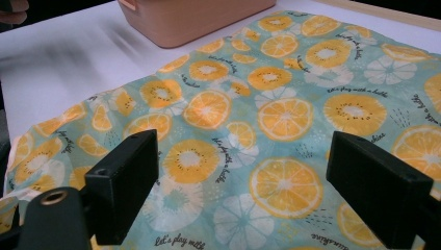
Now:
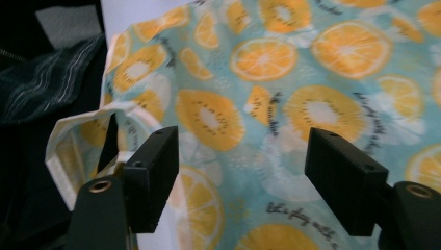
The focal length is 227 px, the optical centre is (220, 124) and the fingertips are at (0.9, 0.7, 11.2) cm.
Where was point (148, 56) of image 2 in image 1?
[47, 149]
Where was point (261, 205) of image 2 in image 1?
[150, 242]
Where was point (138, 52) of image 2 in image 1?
[39, 147]
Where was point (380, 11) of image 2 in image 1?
[223, 80]
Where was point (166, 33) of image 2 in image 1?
[65, 127]
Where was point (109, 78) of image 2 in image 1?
[11, 175]
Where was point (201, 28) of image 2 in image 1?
[96, 117]
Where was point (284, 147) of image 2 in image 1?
[165, 191]
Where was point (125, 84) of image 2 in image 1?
[25, 177]
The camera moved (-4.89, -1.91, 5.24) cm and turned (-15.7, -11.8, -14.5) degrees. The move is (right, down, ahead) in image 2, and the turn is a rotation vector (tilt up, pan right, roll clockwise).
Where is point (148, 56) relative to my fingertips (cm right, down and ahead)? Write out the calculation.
Same point in image 1: (47, 149)
Lens distortion: small
Without the rotation = (47, 149) rotated by (15.7, 11.8, 14.5) degrees = (114, 53)
Parallax in x = 114 - 148 = -34 px
Pixels from centre = 114 - 220 = -106 px
Depth = (focal length * move right - pixels from centre * move ahead) / parallax = (227 * (-4.89) - (-106) * 5.24) / (-34) = (-1110.03 - (-555.44)) / (-34) = -554.59 / (-34) = 16.3 cm
Right of the camera = (x - centre x) * depth / focal length = (148 - 220) * 16.3 / 227 = -5.2 cm
Down from the camera = (y - centre y) * depth / focal length = (56 - 124) * 16.3 / 227 = -4.9 cm
From the fingertips = (right, down, depth) - fingertips = (-5.2, -4.9, 16.3) - (0.9, 0.7, 11.2) = (-6.1, -5.6, 5.1) cm
Between the fingers? no
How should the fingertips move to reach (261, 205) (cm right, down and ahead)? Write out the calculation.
Same point in image 1: (150, 242)
Lens distortion: small
Without the rotation = (150, 242) rotated by (15.7, 11.8, 14.5) degrees = (186, 156)
Parallax in x = 186 - 261 = -75 px
Pixels from centre = 186 - 220 = -34 px
Depth = (focal length * move right - pixels from centre * move ahead) / parallax = (227 * (-4.89) - (-34) * 5.24) / (-75) = (-1110.03 - (-178.16)) / (-75) = -931.87 / (-75) = 12.4 cm
Right of the camera = (x - centre x) * depth / focal length = (261 - 220) * 12.4 / 227 = 2.2 cm
Down from the camera = (y - centre y) * depth / focal length = (205 - 124) * 12.4 / 227 = 4.4 cm
From the fingertips = (right, down, depth) - fingertips = (2.2, 4.4, 12.4) - (0.9, 0.7, 11.2) = (1.3, 3.7, 1.2) cm
Between the fingers? no
